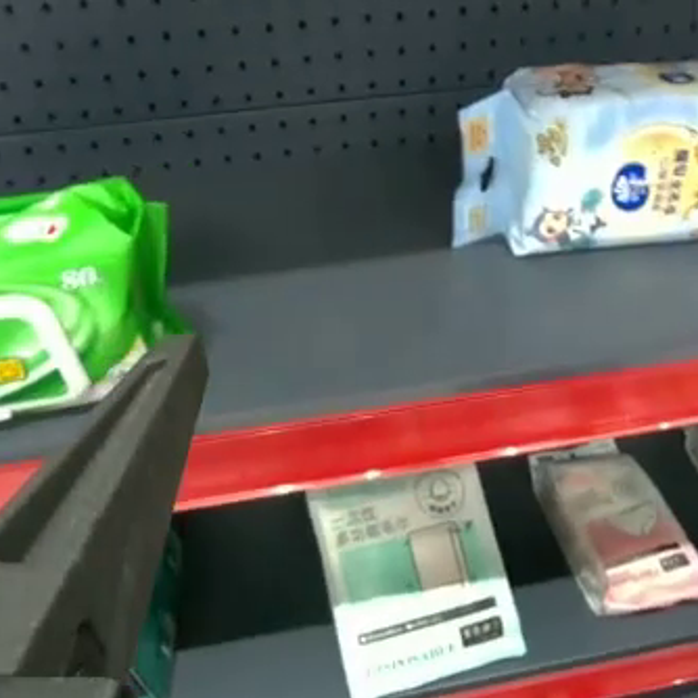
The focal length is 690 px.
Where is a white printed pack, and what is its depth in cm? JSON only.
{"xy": [410, 554], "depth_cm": 64.6}
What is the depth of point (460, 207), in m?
0.439
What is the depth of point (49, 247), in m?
0.287
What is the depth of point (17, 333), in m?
0.298
